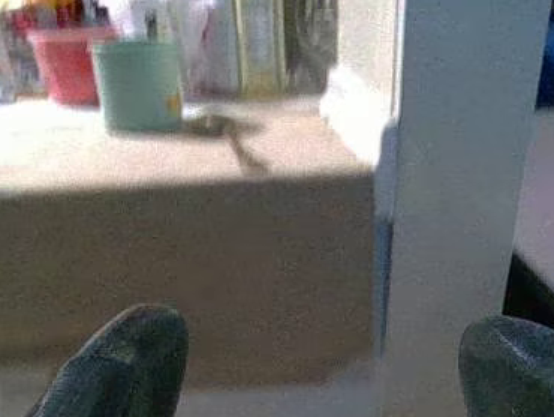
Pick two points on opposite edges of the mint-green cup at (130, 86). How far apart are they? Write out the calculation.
True span ≈ 6.9 cm
Endpoints: (98, 86), (178, 86)
Span in the image = 178 - 98 = 80 px
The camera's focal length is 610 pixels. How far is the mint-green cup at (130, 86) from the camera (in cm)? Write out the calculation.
Depth = focal length * true span / span in the image = 610 * 6.9 / 80 = 52.6 cm
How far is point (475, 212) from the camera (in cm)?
41.8
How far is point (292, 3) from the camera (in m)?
0.696
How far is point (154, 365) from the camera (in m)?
0.082
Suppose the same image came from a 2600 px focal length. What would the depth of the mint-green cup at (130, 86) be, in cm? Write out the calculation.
Depth = focal length * true span / span in the image = 2600 * 6.9 / 80 = 224.2 cm
